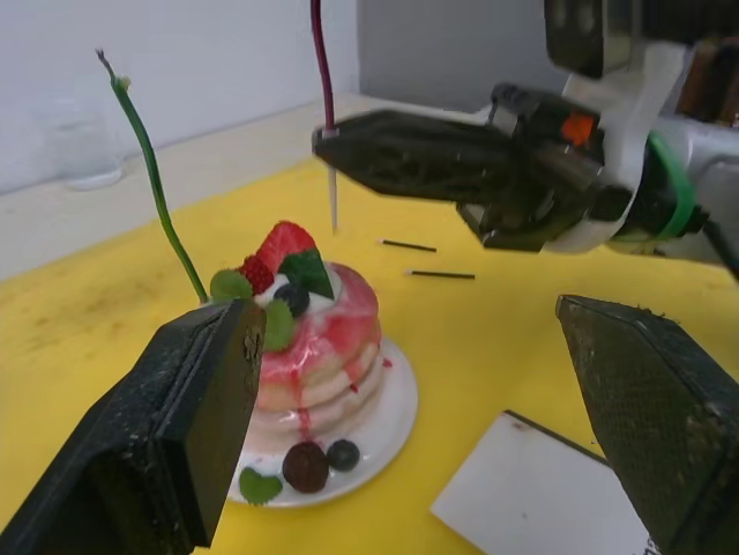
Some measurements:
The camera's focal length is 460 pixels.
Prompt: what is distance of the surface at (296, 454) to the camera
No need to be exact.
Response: 19 centimeters

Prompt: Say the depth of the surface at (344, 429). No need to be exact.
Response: 21 centimeters

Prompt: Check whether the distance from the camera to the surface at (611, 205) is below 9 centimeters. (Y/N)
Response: N

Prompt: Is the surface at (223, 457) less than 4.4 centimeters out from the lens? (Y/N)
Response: N

